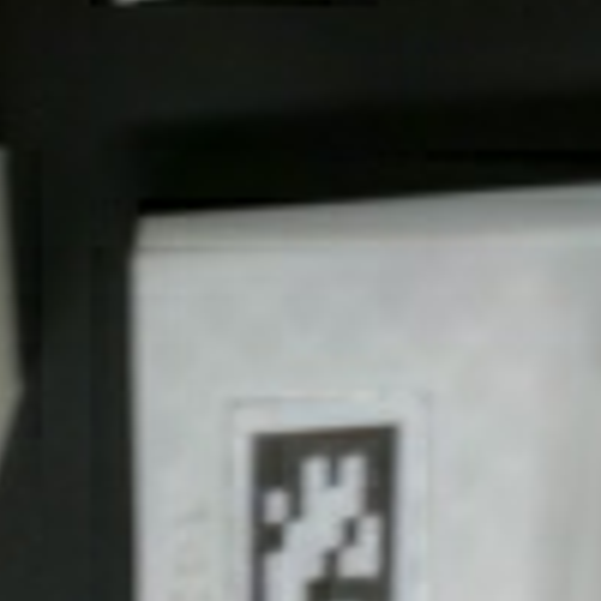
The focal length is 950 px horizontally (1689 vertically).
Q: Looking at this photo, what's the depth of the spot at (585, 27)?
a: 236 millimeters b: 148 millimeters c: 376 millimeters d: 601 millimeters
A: b: 148 millimeters
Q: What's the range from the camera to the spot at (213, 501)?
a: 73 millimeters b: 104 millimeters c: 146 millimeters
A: c: 146 millimeters
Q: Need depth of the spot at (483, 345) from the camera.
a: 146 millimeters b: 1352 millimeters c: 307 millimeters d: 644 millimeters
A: a: 146 millimeters
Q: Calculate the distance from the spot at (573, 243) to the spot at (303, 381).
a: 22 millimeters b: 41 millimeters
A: b: 41 millimeters
